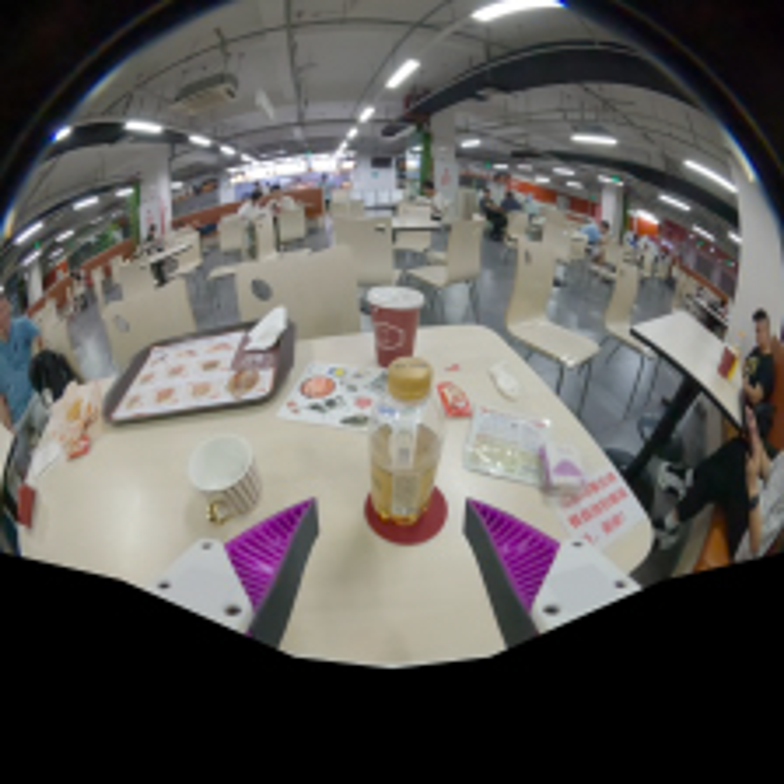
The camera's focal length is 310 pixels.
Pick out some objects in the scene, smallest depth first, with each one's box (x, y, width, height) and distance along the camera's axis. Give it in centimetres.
- plastic bottle: [368, 357, 76, 168]; 21.7 cm
- red round coaster: [364, 486, 84, 60]; 30.4 cm
- white striped mug: [189, 434, 73, 88]; 31.9 cm
- clear plastic package: [466, 406, 84, 80]; 39.4 cm
- red paper cup: [368, 287, 56, 81]; 46.0 cm
- red snack packet: [438, 382, 34, 34]; 46.3 cm
- brown serving tray: [102, 322, 196, 105]; 49.9 cm
- beige chair: [234, 245, 126, 95]; 81.8 cm
- beige chair: [602, 266, 56, 154]; 143.7 cm
- beige chair: [504, 245, 94, 147]; 144.9 cm
- beige chair: [332, 217, 67, 70]; 161.3 cm
- beige chair: [406, 220, 77, 102]; 172.6 cm
- beige chair: [217, 214, 28, 38]; 296.0 cm
- beige chair: [276, 206, 32, 39]; 328.7 cm

